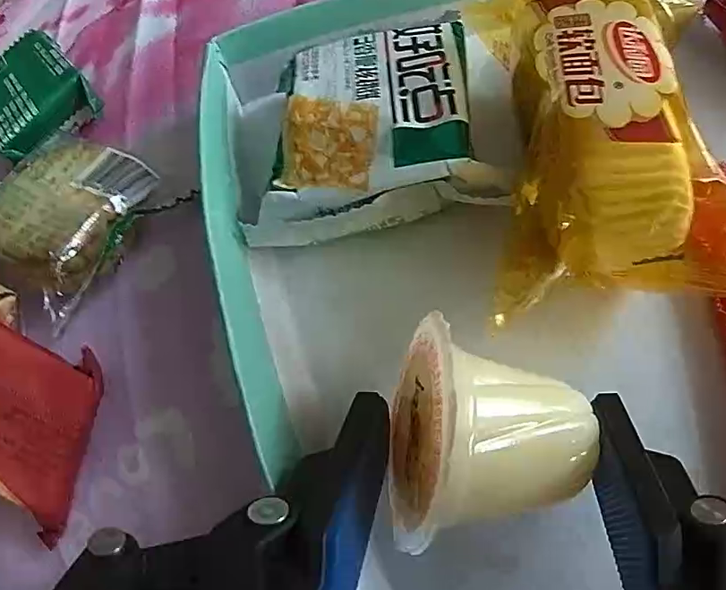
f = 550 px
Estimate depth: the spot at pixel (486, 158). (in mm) 124
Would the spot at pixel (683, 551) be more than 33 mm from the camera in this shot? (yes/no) yes
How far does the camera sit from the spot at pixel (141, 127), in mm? 179
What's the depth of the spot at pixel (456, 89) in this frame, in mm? 132
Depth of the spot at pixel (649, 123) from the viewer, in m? 0.097
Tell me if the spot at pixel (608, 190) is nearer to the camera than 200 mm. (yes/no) yes
